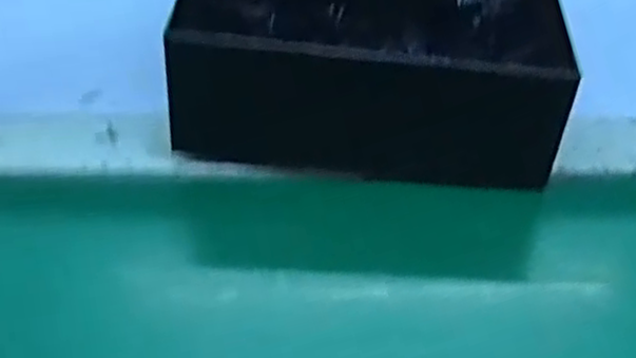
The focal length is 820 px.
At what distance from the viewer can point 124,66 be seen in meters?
0.587

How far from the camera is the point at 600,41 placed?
2.327ft

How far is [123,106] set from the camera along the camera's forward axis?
548 mm

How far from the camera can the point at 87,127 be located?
534 millimetres

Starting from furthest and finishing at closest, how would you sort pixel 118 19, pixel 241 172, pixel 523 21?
pixel 118 19 → pixel 523 21 → pixel 241 172

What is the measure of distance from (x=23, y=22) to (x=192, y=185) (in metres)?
0.224

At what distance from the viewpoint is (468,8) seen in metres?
0.586

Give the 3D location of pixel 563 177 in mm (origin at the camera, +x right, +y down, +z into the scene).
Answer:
(154, -1, 509)

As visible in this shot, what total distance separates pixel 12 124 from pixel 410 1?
286 mm

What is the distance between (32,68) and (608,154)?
399 mm

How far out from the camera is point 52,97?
0.566 metres

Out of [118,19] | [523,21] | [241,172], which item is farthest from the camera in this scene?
[118,19]

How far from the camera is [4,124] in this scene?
1.772ft

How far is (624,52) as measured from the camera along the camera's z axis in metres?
0.694

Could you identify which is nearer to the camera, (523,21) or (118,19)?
(523,21)

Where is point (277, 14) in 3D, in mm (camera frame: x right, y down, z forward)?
(-28, -115, 574)

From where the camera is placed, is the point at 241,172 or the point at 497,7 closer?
the point at 241,172

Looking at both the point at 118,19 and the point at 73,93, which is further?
the point at 118,19

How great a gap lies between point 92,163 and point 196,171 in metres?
0.063

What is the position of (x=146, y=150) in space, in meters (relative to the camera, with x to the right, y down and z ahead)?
(-0.106, -0.018, 0.517)

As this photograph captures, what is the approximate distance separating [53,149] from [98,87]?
0.069 m

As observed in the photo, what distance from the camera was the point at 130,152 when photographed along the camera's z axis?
0.516m

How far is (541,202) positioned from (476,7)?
0.160 m
